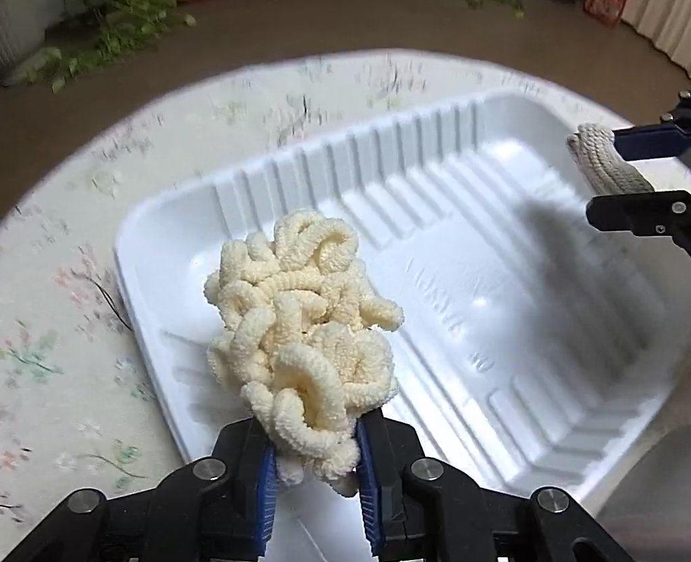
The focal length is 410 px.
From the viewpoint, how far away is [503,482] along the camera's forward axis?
14.5 cm

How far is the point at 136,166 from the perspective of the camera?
21.7 cm

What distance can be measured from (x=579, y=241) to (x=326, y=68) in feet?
0.708

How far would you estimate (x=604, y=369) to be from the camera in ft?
0.575

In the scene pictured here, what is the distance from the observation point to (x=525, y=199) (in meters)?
0.227

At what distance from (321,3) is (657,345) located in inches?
63.41

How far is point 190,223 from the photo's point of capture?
0.584ft

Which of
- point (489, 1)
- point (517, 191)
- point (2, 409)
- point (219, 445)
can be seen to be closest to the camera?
point (219, 445)

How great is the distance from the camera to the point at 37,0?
0.959 m

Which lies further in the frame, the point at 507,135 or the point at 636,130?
the point at 507,135

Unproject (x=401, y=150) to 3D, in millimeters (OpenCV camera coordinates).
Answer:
(31, -70, 216)

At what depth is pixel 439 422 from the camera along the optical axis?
0.158 m

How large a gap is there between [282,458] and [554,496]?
63 mm

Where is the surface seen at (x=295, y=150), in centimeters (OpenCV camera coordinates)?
(-2.3, -6.1, 18.7)

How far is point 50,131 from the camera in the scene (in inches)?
35.34

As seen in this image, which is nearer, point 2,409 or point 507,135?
point 2,409

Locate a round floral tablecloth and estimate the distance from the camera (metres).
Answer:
(2, 366), 0.143 metres

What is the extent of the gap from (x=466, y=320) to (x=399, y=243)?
0.050 m
